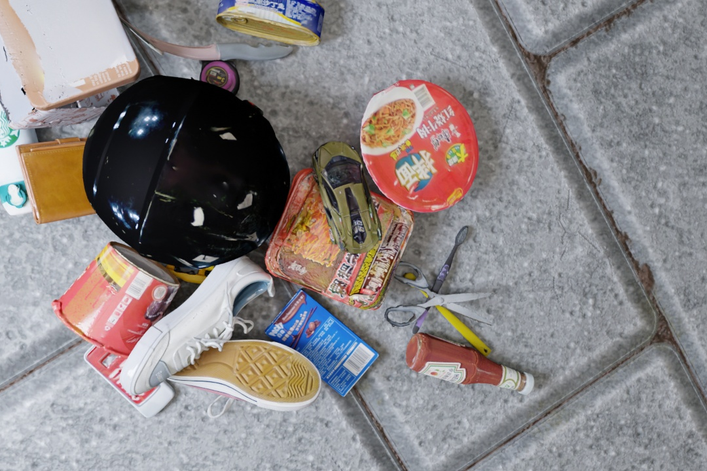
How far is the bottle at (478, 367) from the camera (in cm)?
92.9
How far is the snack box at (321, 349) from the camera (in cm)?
90.4
